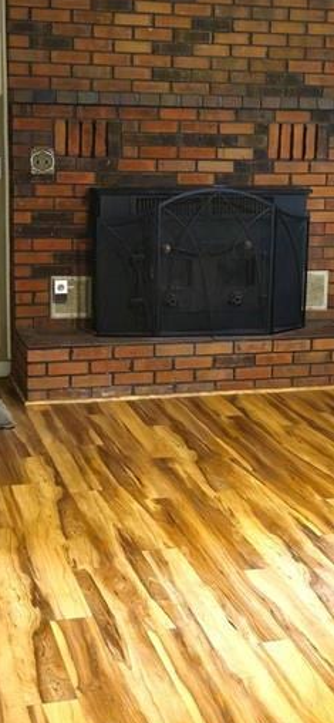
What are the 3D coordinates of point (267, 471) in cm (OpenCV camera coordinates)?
(41, 44, 424)

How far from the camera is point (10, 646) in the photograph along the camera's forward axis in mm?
2797

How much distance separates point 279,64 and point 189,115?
578 mm

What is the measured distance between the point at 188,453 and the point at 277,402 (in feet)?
3.42

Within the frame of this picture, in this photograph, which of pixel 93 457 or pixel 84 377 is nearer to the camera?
pixel 93 457

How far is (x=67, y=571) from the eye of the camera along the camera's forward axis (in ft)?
10.7

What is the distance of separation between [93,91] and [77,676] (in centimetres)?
349

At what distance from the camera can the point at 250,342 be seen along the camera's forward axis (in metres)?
5.52

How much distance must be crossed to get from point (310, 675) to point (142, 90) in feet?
11.8

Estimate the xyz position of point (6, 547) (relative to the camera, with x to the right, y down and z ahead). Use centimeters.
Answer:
(-52, 60, 344)

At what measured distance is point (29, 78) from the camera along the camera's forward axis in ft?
17.4

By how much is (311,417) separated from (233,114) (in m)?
1.73

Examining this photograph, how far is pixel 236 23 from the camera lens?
5.54 meters

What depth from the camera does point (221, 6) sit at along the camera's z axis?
549cm

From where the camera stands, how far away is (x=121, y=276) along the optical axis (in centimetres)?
541

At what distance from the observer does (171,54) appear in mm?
5487

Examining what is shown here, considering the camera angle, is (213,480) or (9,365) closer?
(213,480)

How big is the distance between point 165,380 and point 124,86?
154 centimetres

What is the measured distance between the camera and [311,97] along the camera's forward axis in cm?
572

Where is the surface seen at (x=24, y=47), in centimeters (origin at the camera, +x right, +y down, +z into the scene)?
(-71, -157, 528)
